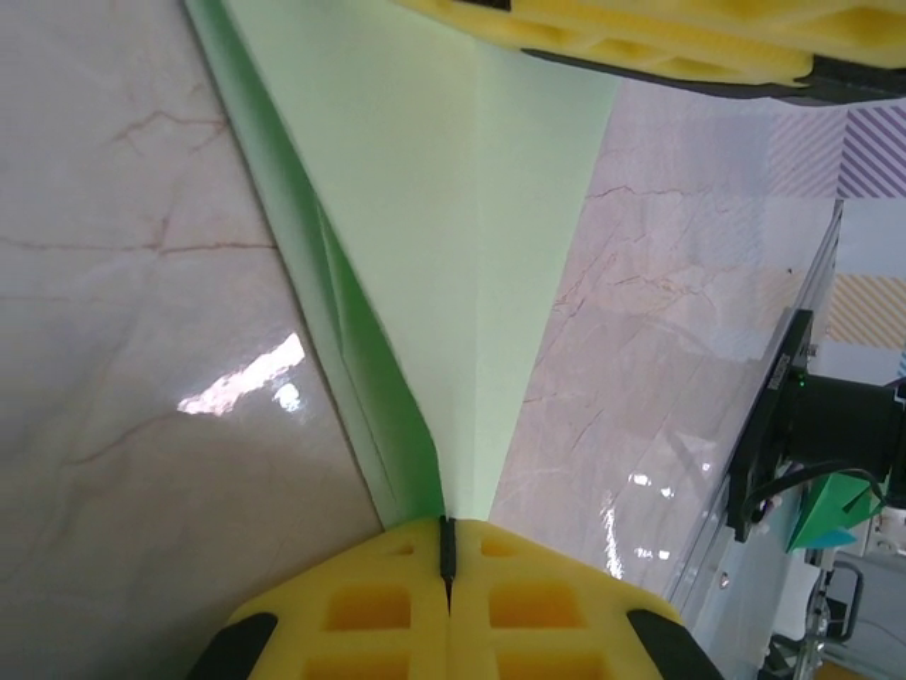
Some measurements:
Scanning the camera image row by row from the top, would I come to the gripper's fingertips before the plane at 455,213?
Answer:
No.
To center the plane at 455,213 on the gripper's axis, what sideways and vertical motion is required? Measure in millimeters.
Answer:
Go 1 millimeter to the right and 52 millimeters up.
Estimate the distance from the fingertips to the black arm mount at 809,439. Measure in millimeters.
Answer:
My estimate: 352 millimeters.
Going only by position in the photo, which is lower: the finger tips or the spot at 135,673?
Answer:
The spot at 135,673 is lower in the photo.
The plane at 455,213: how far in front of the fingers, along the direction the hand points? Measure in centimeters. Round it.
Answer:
2 centimeters or so.
